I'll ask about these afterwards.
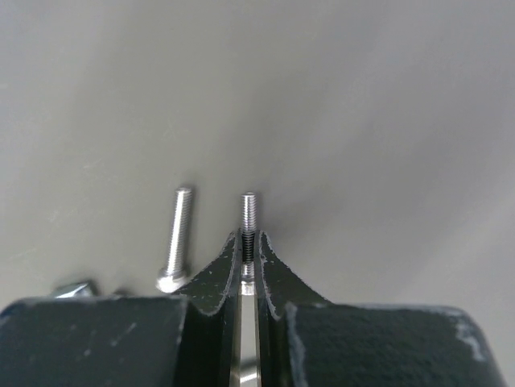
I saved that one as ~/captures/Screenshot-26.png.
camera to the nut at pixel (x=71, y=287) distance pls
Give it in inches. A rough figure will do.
about 6 in

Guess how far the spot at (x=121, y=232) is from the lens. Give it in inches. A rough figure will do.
about 6 in

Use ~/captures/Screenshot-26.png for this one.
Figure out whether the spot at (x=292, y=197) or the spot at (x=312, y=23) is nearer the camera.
the spot at (x=312, y=23)

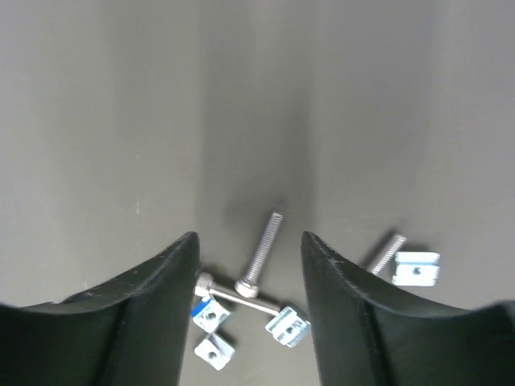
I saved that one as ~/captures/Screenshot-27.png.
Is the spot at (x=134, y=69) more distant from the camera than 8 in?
no

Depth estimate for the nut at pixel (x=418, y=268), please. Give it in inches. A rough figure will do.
about 6 in

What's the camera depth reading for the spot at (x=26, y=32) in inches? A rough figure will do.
about 6 in

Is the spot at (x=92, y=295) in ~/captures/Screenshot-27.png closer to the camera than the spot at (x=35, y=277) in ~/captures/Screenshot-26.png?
yes

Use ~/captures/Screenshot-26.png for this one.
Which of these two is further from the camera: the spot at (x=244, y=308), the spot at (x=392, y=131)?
the spot at (x=392, y=131)

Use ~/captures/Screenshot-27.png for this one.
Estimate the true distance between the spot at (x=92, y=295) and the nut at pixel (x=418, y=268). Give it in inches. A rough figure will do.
about 6 in

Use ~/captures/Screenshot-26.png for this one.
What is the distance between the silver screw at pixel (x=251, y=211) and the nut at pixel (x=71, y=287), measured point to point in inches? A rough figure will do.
about 4 in

